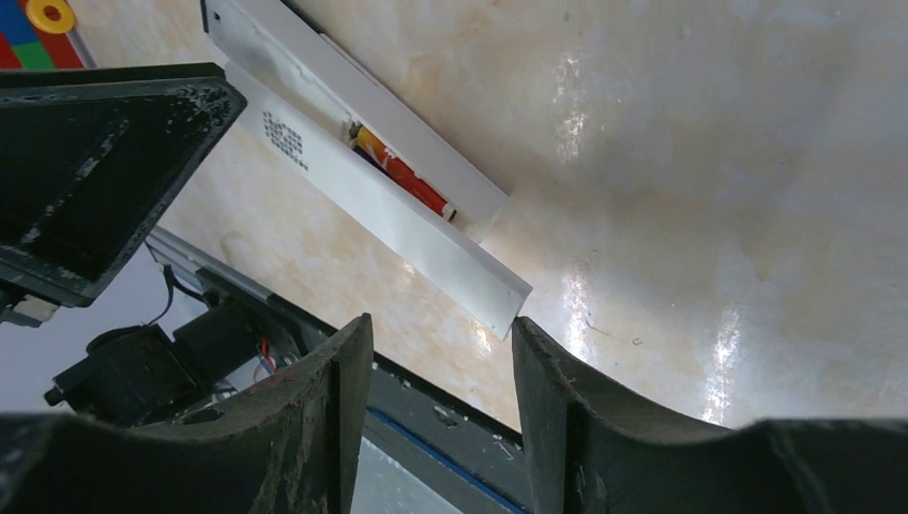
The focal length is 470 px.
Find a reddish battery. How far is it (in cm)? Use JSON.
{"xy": [412, 184], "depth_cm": 16.0}
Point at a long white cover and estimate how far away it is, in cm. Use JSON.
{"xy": [418, 236], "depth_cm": 15.1}
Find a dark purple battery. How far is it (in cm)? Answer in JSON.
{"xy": [364, 153], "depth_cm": 16.8}
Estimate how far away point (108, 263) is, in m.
0.152
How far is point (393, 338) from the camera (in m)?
0.286
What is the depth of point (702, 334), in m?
0.141
